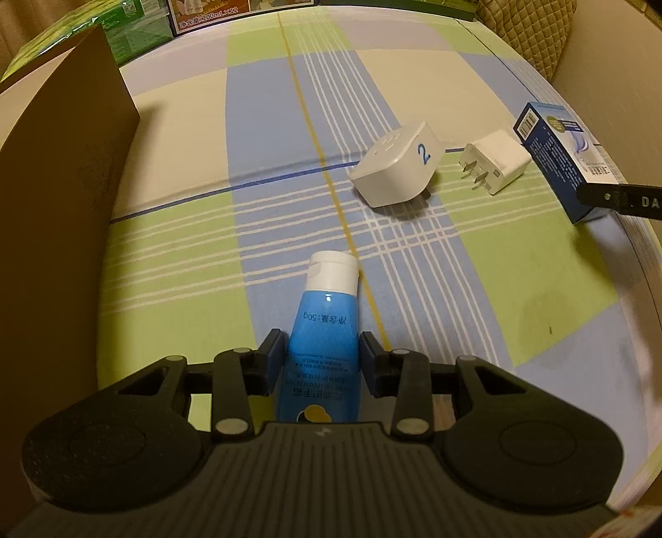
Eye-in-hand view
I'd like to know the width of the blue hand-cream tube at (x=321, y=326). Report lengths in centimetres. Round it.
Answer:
Something like 3 cm.
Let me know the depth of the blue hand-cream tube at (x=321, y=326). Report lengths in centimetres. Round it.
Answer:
14 cm, roughly.
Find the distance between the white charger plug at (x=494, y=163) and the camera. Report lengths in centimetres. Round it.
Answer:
About 20 cm.
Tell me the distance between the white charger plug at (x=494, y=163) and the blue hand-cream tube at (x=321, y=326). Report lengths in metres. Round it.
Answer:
I get 0.18 m.
